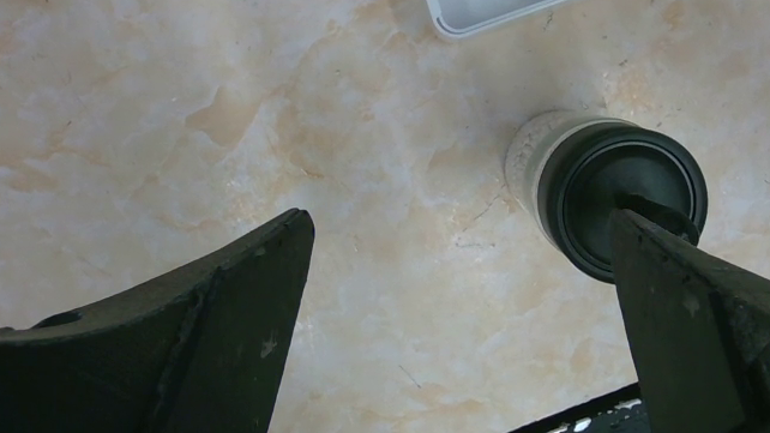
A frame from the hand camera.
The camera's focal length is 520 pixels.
Along the approach vector, what's the offset from the TCP to the black-capped jar at 613,197? In inches, please. Number only.
Answer:
1.3
Determine the left-right offset of the black-capped jar at 613,197 from the fingertips. In inches, please. Number only. Use signs: + is right.
Answer:
2.3
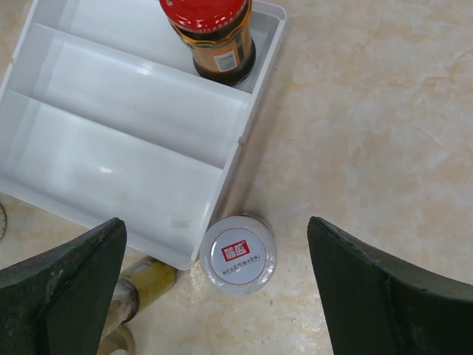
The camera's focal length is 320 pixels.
Along the approach vector, what's the offset from the TCP to the white-red-capped jar at 238,255? In inches, please. Number only.
Answer:
1.4
Determine the left-right offset of the white-red-capped jar at 238,255 from the fingertips. In inches, please. Number only. Positive means right.
Answer:
0.6
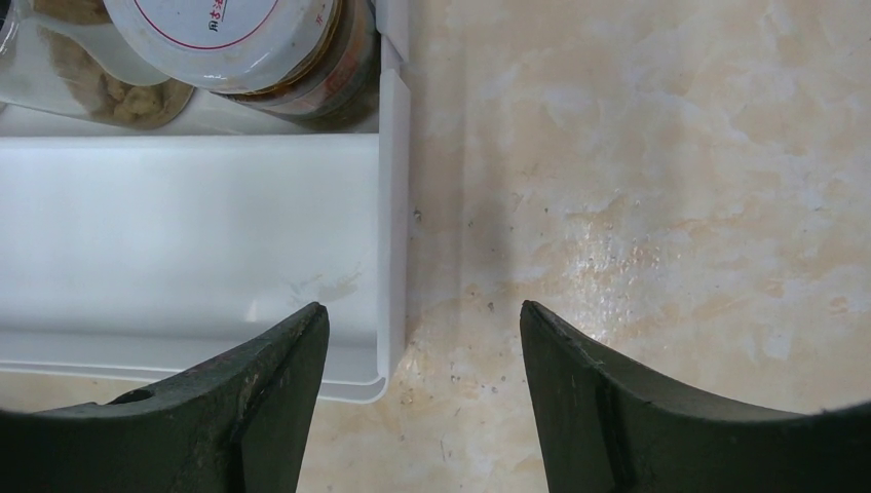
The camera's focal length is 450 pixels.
Along the approach vector, what's the offset from the TCP to the white-lidded jar at 221,26? In inches, please. Number only.
Answer:
1.4
Determine the left-right offset of the white-lidded jar at 221,26 from the fingertips. In inches, please. Number only. Positive means right.
Answer:
-2.0
